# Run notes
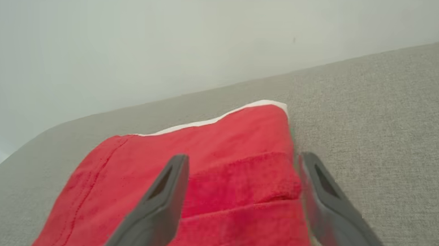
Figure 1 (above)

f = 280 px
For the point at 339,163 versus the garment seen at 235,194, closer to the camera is the garment seen at 235,194.
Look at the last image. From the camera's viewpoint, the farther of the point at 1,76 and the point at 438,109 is the point at 1,76.
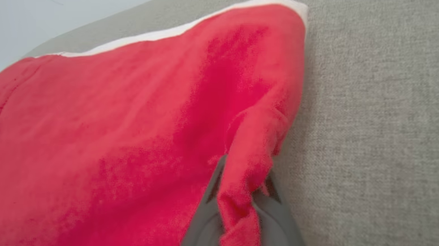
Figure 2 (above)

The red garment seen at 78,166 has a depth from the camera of 4.5 in.
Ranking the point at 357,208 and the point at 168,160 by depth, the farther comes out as the point at 168,160.
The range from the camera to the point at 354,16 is 6.0 in.
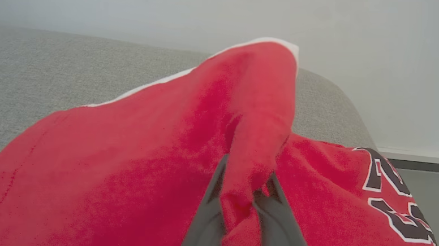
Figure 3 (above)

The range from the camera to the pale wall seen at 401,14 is 16.6 in.
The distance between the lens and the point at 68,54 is 13.3 in.
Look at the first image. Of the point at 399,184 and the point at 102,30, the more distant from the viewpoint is the point at 102,30.
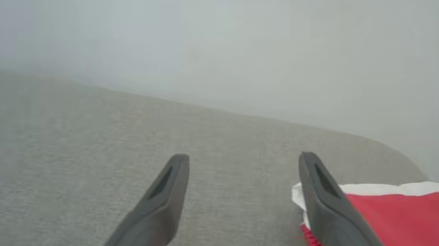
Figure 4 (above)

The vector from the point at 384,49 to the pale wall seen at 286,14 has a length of 6.2 in.
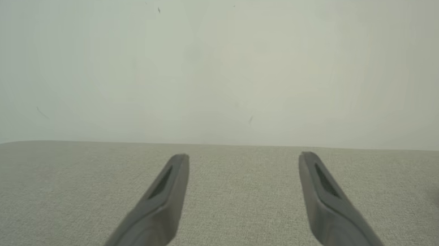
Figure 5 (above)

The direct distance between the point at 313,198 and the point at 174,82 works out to 24.5 in.
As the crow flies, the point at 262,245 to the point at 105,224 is 7.1 in.
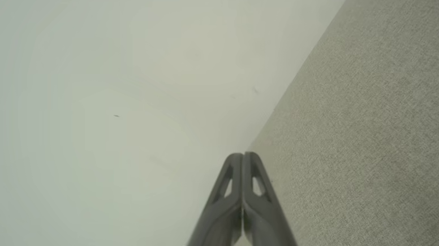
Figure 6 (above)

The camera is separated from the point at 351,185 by 8.3 in.
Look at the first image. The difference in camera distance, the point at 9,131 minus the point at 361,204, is 34.5 in.
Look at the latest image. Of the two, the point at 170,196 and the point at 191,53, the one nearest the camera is the point at 191,53.
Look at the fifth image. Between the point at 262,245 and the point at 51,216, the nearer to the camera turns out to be the point at 262,245.
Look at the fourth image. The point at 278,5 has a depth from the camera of 16.0 in.
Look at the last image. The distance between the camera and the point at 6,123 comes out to 25.6 in.
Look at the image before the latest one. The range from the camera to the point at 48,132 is 33.4 in.
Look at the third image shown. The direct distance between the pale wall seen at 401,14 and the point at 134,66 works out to 15.9 in.
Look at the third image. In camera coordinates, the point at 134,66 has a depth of 13.4 in.
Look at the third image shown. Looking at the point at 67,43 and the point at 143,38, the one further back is the point at 143,38.
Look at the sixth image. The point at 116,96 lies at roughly 24.3 in from the camera.
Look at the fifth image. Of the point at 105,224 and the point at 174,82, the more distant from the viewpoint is the point at 174,82.
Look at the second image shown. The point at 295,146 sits 4.7 in from the camera.
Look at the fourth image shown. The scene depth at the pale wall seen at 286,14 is 16.1 in.
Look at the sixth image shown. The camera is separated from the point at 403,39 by 9.0 in.
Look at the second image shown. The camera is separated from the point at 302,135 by 4.8 in.
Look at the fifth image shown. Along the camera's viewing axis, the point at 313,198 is 3.4 in out.
